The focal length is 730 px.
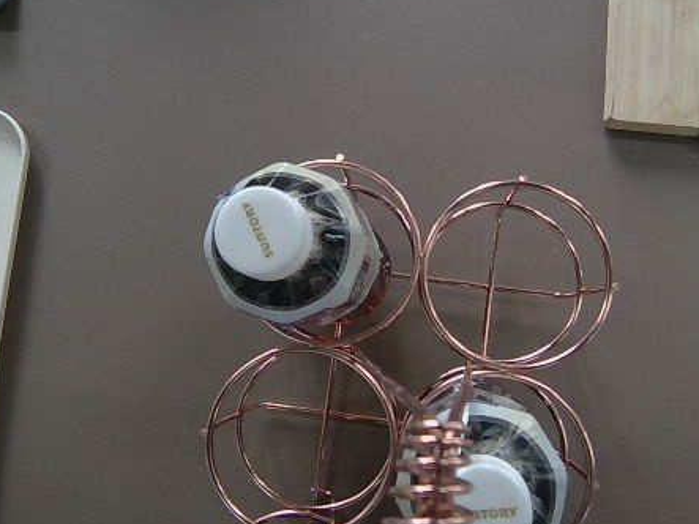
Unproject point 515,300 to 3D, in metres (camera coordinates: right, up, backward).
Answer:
(0.103, -0.024, -0.455)

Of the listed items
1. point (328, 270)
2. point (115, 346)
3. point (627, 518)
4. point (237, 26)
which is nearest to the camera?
point (328, 270)

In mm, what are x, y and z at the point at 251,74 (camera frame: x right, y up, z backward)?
(-66, 126, -490)

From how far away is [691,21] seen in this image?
47.0 centimetres

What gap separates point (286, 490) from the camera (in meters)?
0.444

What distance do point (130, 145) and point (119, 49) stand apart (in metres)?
0.070

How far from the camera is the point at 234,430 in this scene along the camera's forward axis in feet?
1.482

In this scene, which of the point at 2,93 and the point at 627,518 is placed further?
the point at 2,93

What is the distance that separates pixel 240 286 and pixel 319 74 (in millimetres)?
262

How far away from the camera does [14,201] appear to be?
47.4 centimetres

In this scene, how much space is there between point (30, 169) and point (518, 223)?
1.052ft

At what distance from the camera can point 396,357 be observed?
0.454 m

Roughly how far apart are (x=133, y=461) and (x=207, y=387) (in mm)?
62

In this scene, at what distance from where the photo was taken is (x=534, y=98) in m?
0.476

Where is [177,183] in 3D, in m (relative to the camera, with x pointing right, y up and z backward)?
(-0.112, 0.051, -0.480)

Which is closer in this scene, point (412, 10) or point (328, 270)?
point (328, 270)

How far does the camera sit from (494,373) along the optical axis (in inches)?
16.73

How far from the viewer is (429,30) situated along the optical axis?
0.488 metres

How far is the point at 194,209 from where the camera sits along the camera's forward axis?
1.563ft

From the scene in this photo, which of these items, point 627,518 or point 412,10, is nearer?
point 627,518

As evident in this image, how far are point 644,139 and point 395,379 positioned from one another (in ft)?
0.728

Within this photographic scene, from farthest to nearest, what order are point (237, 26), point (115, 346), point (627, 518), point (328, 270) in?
point (237, 26) > point (115, 346) > point (627, 518) > point (328, 270)

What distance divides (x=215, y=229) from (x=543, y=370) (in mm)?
269
